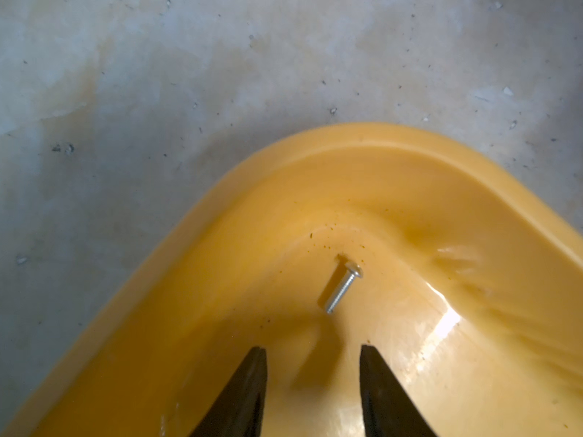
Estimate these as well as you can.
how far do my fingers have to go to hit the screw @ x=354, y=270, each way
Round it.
right 1cm, up 2cm and forward 2cm
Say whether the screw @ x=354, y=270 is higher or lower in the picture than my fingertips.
higher
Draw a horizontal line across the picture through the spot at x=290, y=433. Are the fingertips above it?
yes
